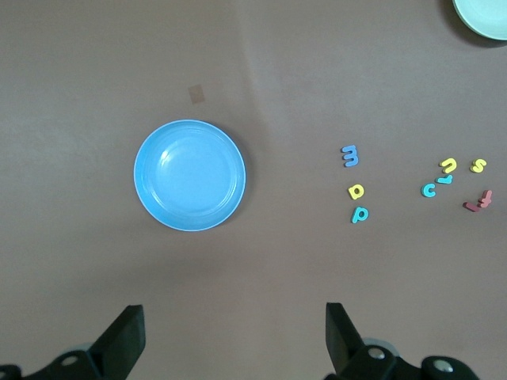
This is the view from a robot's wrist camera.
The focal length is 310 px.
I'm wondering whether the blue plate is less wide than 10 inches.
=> yes
